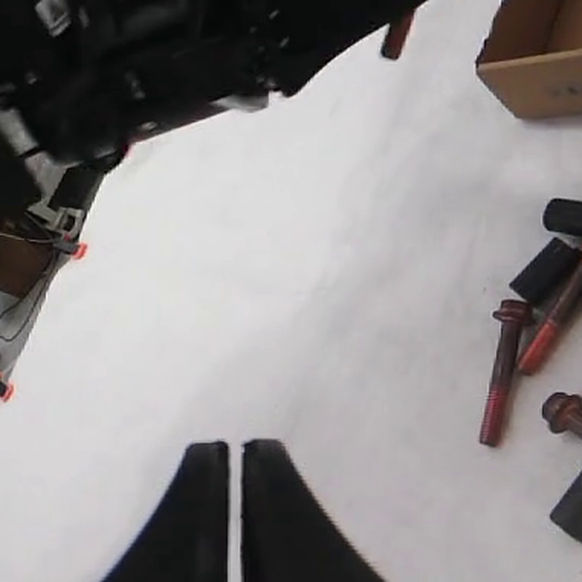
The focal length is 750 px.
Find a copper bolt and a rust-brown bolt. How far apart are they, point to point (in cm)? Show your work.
Copper bolt: at (514, 312), depth ≈ 38.0 cm
Rust-brown bolt: at (564, 414), depth ≈ 33.9 cm
Difference in the image plane ≈ 4.4 cm
Depth difference = 38.0 - 33.9 = 4.1 cm
Straight-line distance = √(difference in the image plane² + depth difference²) = √(4.4² + 4.1²) = 6.0 cm
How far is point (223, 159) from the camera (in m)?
0.675
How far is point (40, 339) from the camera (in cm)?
78.0
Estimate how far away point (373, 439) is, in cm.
42.0
